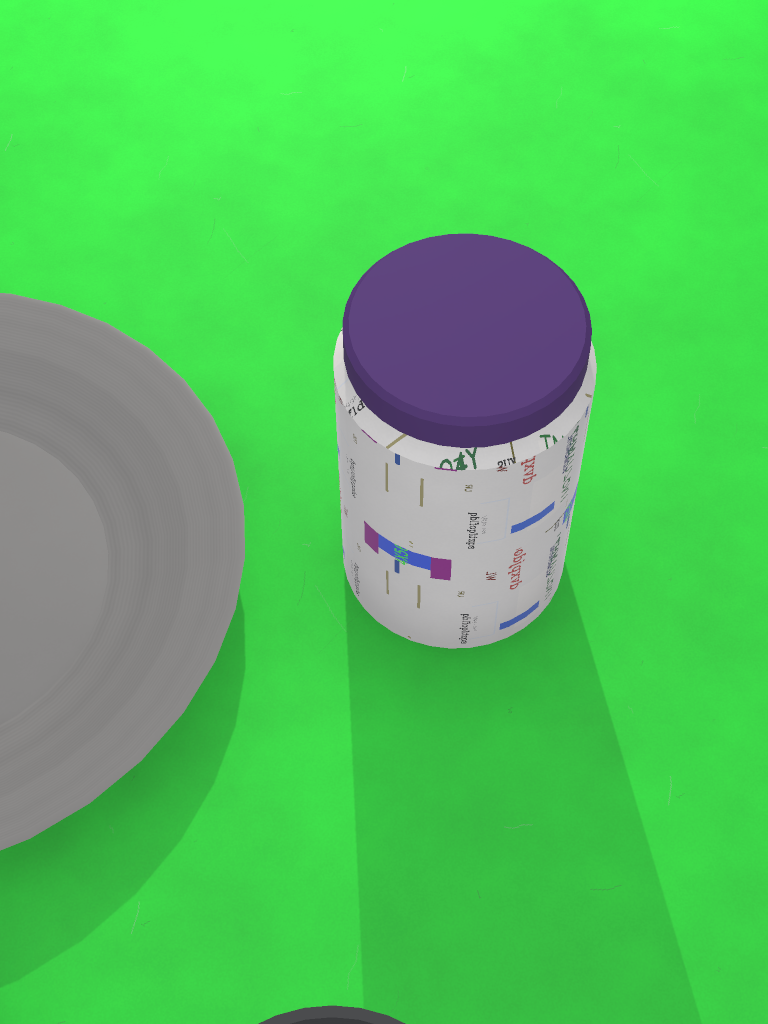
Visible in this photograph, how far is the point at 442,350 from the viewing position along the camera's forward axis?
480 millimetres

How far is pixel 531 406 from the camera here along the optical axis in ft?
1.539

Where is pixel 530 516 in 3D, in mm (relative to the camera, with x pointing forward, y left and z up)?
(514, -48, -1)

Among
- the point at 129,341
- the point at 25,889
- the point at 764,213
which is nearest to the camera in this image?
the point at 25,889

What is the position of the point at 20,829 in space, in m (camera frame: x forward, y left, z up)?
(0.521, 0.121, -0.105)

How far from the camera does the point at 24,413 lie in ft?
2.084

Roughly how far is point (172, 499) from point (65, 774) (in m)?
0.119

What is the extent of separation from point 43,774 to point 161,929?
0.067m

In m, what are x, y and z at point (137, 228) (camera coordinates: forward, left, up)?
(0.700, 0.110, 0.126)

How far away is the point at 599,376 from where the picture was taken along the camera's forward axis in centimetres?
65.3

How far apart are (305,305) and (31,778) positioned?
0.242 meters

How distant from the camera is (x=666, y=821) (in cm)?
54.6

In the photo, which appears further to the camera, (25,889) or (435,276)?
(25,889)

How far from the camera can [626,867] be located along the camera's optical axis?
537 mm

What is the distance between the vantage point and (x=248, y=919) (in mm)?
528

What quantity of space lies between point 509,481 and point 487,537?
0.031 meters

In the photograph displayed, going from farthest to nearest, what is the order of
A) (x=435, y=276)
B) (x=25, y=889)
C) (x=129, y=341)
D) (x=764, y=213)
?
(x=764, y=213) > (x=129, y=341) > (x=25, y=889) > (x=435, y=276)

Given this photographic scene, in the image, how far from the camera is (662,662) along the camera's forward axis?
58.0 cm

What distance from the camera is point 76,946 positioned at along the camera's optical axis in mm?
523

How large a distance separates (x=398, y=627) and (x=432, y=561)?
0.182 feet

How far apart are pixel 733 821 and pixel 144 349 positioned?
291 millimetres

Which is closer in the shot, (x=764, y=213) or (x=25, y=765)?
(x=25, y=765)
